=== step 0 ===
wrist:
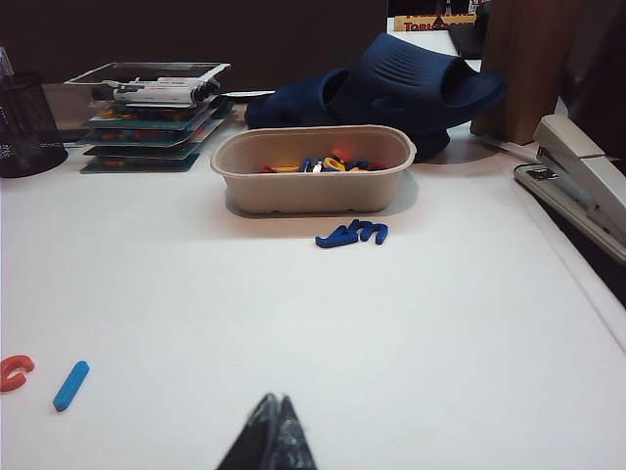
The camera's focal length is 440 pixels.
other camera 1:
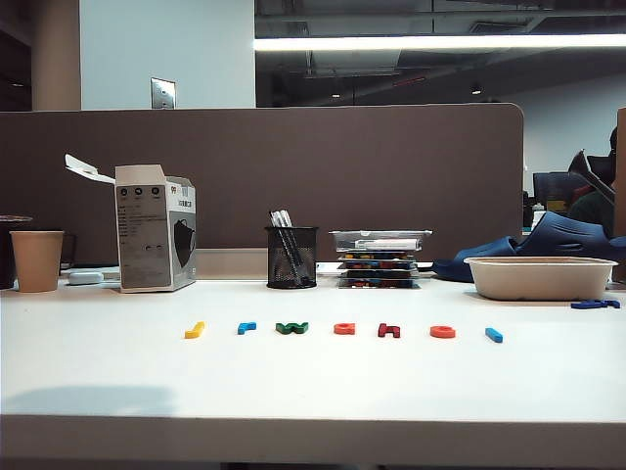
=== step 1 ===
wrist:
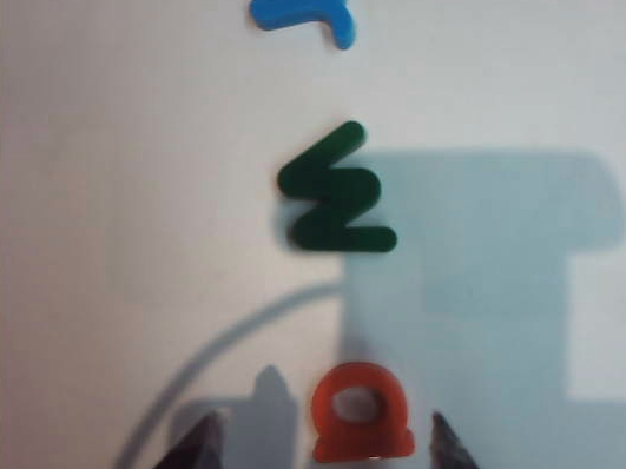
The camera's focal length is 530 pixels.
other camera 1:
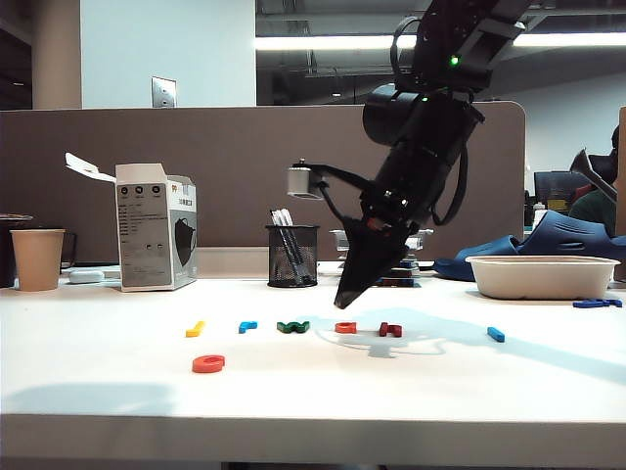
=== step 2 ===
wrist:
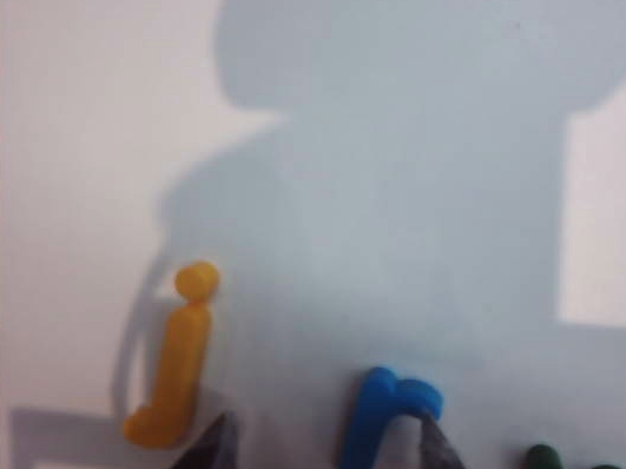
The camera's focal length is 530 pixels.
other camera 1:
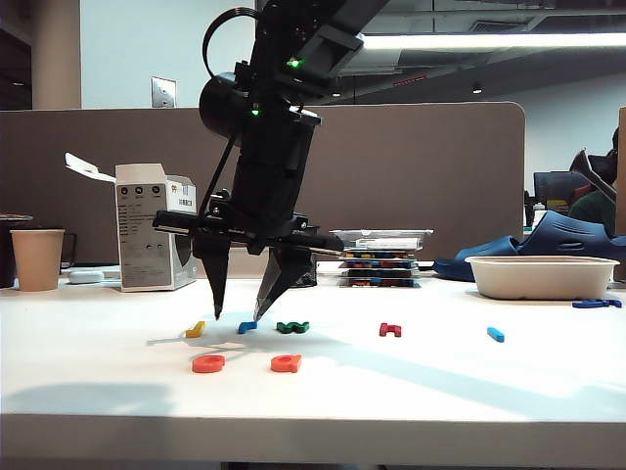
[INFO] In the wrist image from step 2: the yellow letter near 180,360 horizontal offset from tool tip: left 3.1 centimeters
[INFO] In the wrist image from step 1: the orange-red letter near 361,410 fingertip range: 3.4 centimeters
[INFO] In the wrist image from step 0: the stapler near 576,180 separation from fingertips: 37.4 centimeters
